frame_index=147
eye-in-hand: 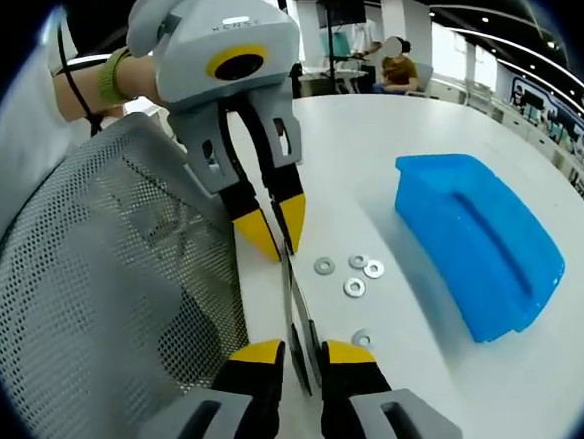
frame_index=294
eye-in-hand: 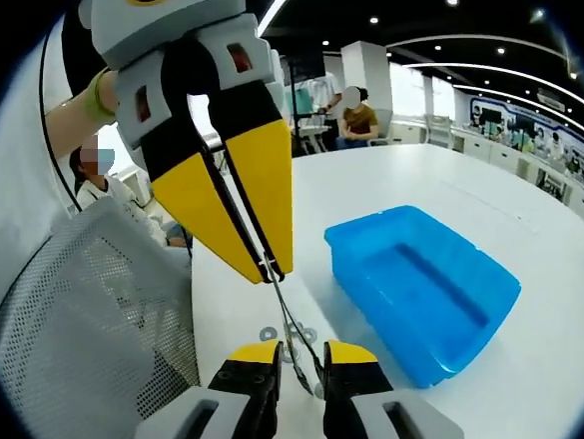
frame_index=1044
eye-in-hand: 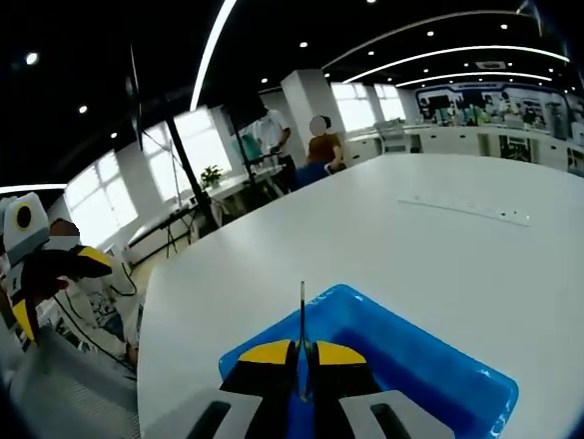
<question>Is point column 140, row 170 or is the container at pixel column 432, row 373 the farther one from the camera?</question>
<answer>point column 140, row 170</answer>
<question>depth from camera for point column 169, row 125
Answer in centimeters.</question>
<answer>70.5 centimetres</answer>
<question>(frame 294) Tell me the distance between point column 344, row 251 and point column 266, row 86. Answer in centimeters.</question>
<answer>13.9 centimetres</answer>
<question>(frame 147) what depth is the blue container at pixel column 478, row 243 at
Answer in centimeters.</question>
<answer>8.9 centimetres</answer>
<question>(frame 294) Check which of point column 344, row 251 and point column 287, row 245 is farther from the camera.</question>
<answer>point column 344, row 251</answer>
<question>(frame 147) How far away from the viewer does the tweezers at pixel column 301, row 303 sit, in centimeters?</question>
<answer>13.9 centimetres</answer>
